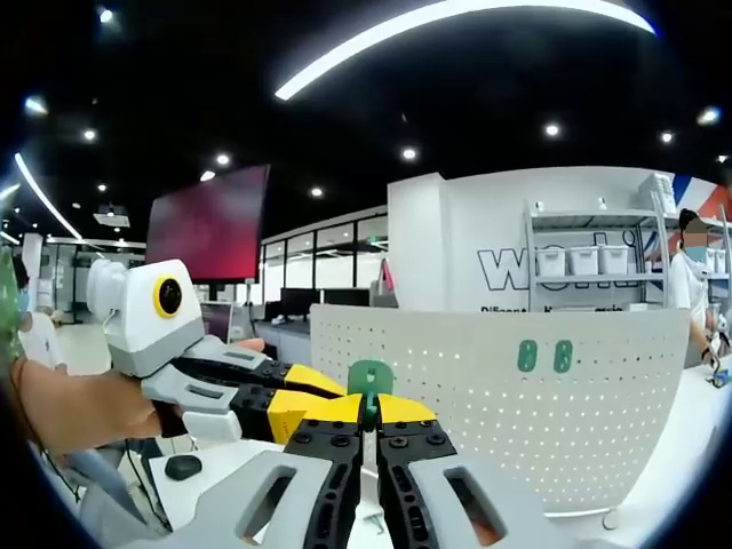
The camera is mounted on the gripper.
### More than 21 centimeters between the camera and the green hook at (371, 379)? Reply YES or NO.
NO

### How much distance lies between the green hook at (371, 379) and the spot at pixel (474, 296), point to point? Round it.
270 centimeters

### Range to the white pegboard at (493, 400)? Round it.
28 centimeters

